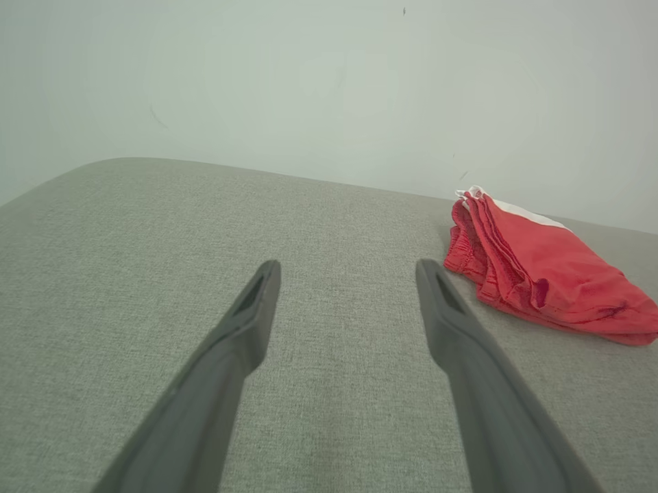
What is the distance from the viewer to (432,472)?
0.559 feet

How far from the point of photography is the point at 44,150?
0.652 meters

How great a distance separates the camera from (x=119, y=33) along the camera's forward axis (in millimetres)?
556

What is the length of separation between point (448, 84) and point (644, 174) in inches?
18.63

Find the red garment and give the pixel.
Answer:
(549, 274)

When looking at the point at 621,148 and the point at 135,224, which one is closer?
the point at 135,224

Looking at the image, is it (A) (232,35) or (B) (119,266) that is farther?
(A) (232,35)

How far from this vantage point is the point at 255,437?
6.88 inches

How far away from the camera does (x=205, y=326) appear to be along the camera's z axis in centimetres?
22.5

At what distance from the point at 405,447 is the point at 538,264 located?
0.655 feet

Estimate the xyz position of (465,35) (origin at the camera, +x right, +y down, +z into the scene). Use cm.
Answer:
(22.6, -35.0, 54.6)

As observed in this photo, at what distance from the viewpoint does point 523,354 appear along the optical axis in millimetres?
237

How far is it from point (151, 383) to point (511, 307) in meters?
0.257

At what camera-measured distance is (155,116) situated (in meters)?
0.619

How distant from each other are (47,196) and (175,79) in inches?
12.84

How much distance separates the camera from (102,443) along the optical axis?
0.165 meters

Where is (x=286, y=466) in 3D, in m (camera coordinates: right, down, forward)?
(-0.022, 0.114, 0.166)

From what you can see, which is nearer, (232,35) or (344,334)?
(344,334)
